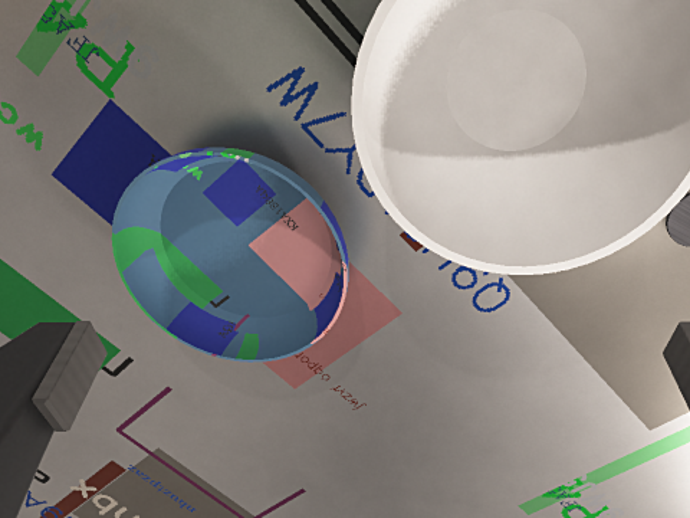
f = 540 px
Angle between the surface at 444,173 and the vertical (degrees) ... 41 degrees
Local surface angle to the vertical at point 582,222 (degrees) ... 14 degrees
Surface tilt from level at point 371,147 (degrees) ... 84 degrees
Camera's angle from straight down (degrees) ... 31 degrees
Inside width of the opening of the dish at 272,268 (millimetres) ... 97 mm
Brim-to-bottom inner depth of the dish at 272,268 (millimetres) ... 21 mm
